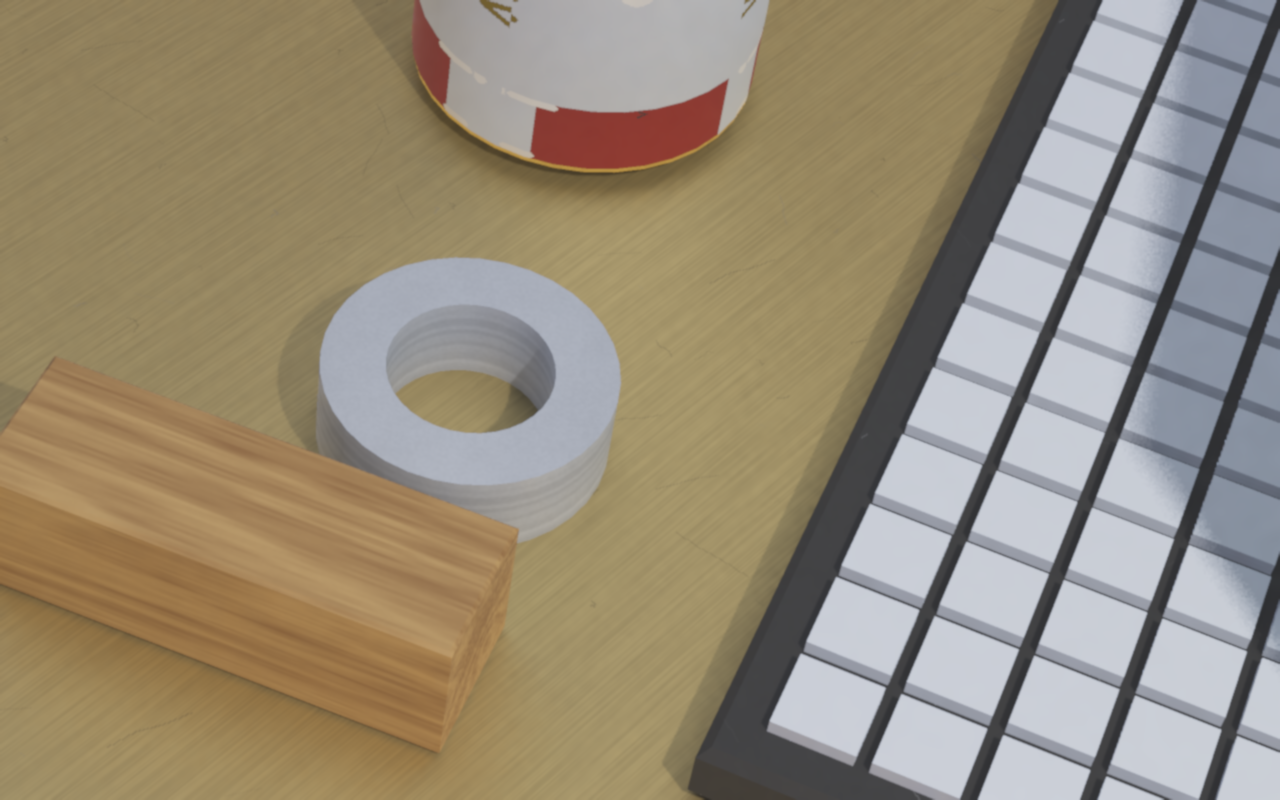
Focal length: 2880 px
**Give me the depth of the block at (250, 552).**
49.2 cm

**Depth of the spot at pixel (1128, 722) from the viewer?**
50.8 cm

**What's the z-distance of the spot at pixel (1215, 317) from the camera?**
57.7 cm

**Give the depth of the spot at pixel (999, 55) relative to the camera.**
64.5 cm

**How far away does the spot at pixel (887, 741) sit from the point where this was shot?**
49.9 cm

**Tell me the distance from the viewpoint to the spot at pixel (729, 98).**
60.4 cm

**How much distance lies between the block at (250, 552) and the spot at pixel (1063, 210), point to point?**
19.3 cm

